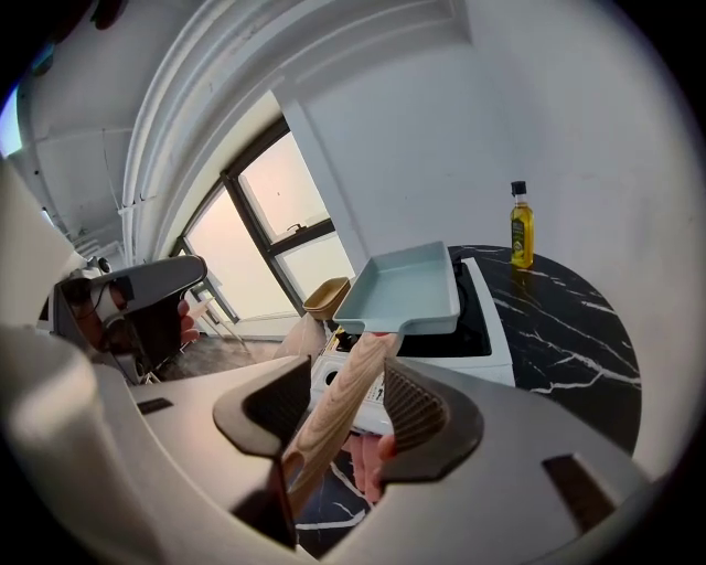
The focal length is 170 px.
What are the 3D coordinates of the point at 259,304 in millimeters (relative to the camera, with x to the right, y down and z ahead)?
(-1264, 357, 2110)

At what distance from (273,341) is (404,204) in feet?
6.61

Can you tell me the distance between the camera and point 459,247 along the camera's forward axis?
1.694 ft

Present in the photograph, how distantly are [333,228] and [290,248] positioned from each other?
483 mm

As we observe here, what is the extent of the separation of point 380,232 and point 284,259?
109.8 centimetres

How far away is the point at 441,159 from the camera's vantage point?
0.62m

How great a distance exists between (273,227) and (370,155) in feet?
3.64

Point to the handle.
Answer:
(342,404)

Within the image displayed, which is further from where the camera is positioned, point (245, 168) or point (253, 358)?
point (253, 358)

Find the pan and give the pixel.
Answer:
(404, 289)

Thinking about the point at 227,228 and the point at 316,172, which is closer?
the point at 316,172

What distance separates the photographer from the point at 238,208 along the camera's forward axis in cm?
131.9

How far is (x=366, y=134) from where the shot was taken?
65.3 centimetres

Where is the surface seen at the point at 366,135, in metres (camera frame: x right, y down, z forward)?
(0.070, -0.683, 0.656)

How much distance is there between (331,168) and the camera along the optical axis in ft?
2.55

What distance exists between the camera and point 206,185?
119.5 centimetres

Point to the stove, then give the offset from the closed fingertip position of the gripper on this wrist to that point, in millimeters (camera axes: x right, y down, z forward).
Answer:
(492, 332), offset (177, 13, 56)

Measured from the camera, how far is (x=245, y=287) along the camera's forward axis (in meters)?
2.01

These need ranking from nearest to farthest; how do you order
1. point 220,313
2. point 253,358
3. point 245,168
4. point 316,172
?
point 316,172 < point 245,168 < point 253,358 < point 220,313

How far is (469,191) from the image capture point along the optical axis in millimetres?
654
